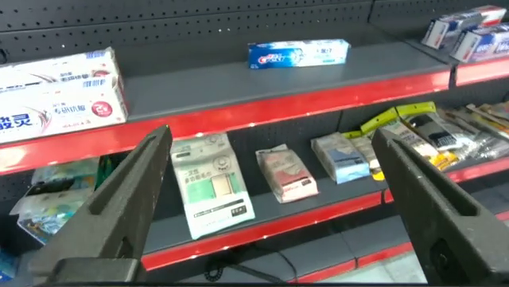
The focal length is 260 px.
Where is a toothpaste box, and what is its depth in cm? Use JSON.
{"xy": [313, 52], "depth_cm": 52.6}
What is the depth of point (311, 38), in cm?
65.8
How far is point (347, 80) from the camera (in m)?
0.492
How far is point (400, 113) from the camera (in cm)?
98.3
